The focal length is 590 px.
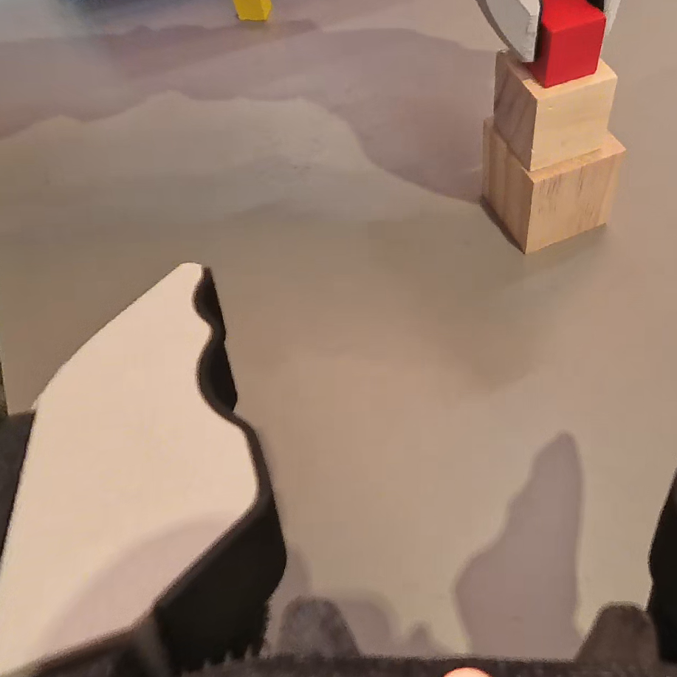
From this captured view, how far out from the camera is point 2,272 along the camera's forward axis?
13.72 inches

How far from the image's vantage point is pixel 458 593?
0.716 ft

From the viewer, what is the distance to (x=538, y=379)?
0.834 feet

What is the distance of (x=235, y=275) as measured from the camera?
320 millimetres

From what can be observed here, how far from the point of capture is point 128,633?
2.61 inches

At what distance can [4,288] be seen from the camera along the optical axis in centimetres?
34.2

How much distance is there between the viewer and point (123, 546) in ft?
0.244

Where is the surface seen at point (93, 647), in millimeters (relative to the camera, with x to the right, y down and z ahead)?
(-21, 29, 66)

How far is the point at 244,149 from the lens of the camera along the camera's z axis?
1.219 ft

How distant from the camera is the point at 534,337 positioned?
0.265 meters
